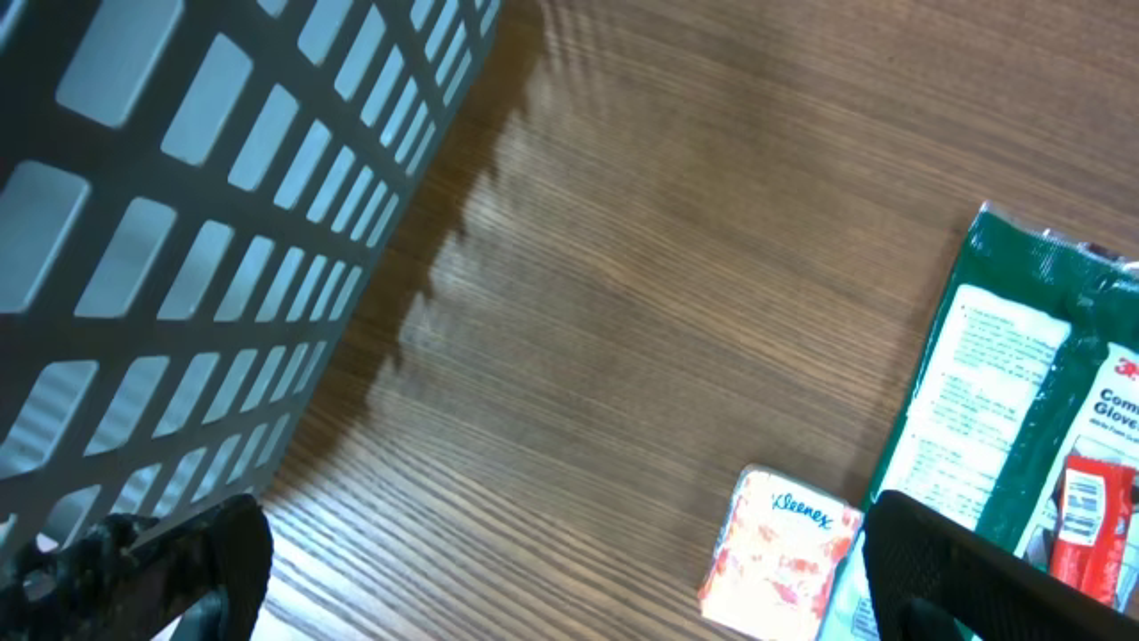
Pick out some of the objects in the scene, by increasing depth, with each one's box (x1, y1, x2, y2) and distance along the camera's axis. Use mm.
- gray plastic basket: [0, 0, 498, 561]; 145 mm
- red snack wrapper: [1050, 456, 1135, 605]; 268 mm
- green plastic glove package: [820, 205, 1139, 641]; 278 mm

